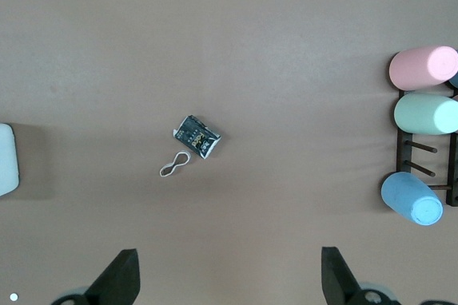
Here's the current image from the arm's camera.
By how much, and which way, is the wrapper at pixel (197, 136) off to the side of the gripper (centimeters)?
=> Probably 8.7 centimeters to the left.
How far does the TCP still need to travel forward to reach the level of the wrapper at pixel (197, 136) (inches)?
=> Close to 16.7 inches.
